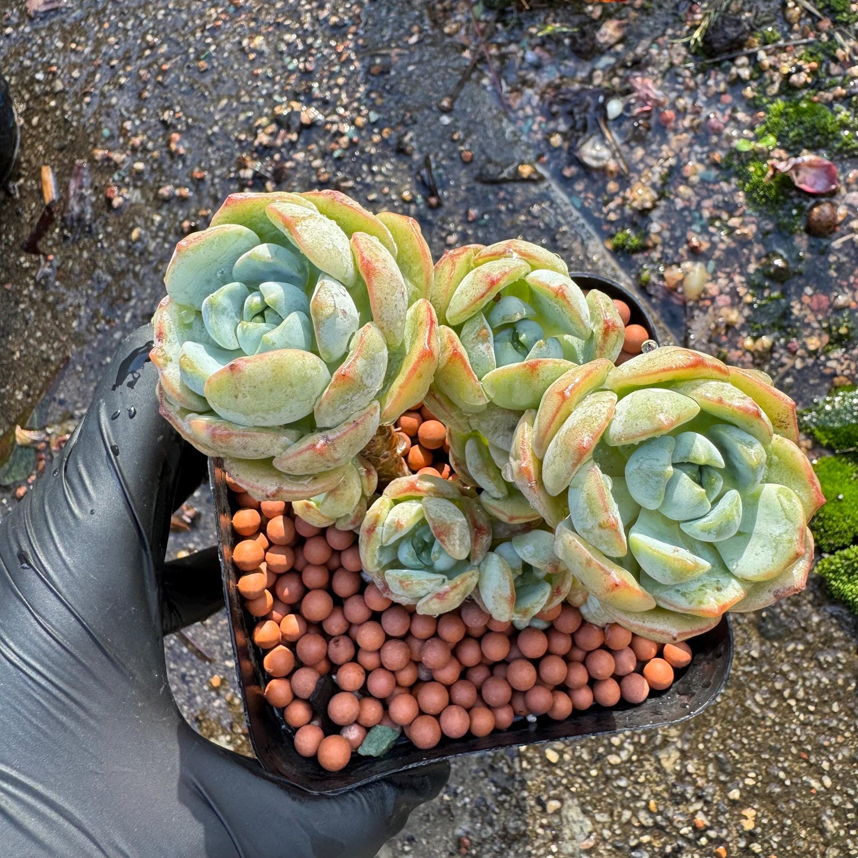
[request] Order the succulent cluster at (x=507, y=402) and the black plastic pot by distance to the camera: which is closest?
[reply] succulent cluster
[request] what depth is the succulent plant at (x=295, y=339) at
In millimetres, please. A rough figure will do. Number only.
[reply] 172
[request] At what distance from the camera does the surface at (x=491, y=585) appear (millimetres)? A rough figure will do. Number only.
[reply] 201
